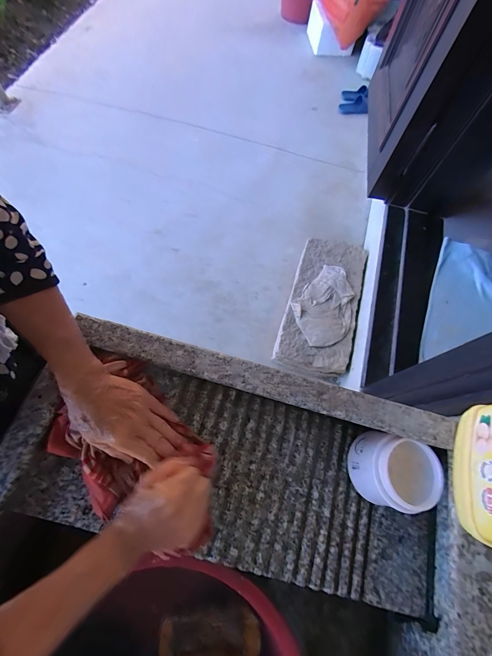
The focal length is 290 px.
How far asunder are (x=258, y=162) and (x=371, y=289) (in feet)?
3.51

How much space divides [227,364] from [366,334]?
82.6 cm

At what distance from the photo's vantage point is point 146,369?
1.356ft

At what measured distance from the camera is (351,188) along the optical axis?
154.1cm

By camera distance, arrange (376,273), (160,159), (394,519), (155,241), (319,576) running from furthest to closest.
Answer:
(160,159)
(155,241)
(376,273)
(394,519)
(319,576)

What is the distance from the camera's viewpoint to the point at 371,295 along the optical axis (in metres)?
1.13

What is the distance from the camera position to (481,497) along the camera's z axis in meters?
0.30

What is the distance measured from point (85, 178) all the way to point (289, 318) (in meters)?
1.33

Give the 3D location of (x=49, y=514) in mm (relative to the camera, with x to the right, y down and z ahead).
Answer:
(-231, 220, 343)

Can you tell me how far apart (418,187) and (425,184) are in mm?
27

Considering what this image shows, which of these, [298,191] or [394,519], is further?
[298,191]

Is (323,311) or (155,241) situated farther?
(155,241)

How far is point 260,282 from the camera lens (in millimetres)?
1341

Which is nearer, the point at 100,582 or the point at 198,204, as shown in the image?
the point at 100,582

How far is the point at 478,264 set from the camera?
1105mm

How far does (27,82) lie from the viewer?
1.97 m

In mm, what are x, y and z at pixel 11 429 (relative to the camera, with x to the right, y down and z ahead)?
(-277, 120, 342)

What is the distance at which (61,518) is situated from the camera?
13.48 inches

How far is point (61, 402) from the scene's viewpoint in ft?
1.18

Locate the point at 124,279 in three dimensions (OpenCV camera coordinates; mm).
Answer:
(-527, -208, 1258)

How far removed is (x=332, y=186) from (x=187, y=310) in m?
1.08

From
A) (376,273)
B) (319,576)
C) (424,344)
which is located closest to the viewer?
(319,576)

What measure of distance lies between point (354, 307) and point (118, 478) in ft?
3.47
